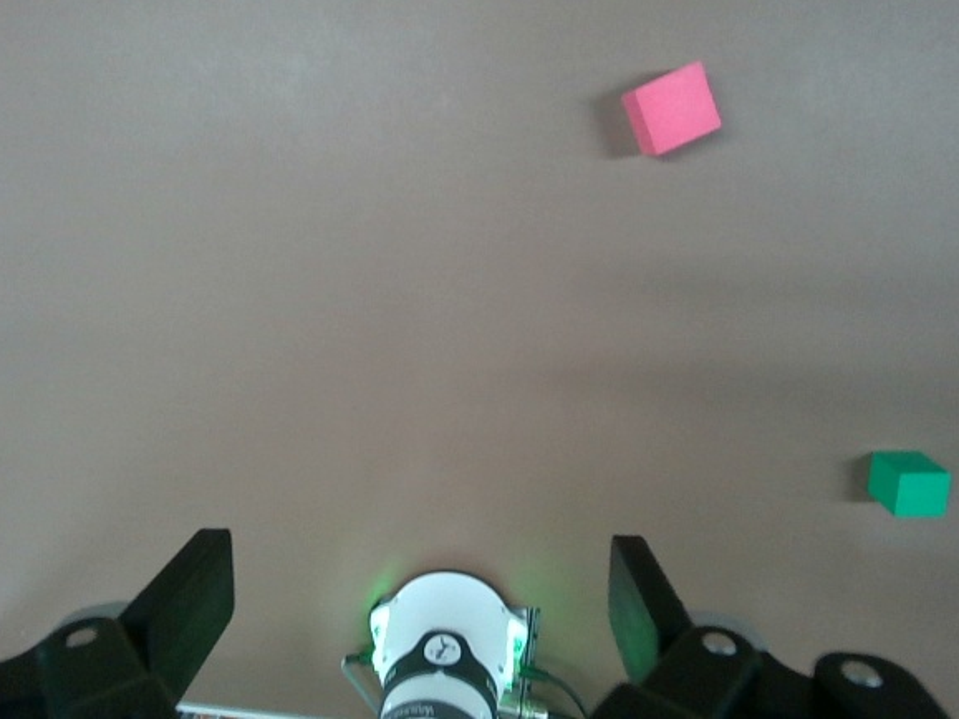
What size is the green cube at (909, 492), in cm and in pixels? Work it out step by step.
True size ≈ 6.8 cm
Opposite edges: (909, 451), (909, 516)
Apparent size = 516 - 451 = 65 px
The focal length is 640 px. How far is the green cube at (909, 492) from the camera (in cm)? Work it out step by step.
Depth = focal length * true size / apparent size = 640 * 6.8 / 65 = 67.0 cm
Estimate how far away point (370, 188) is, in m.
0.65
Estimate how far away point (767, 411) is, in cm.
68.3
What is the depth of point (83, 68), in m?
0.63
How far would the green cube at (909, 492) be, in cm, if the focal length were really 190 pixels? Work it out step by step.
Depth = focal length * true size / apparent size = 190 * 6.8 / 65 = 19.9 cm
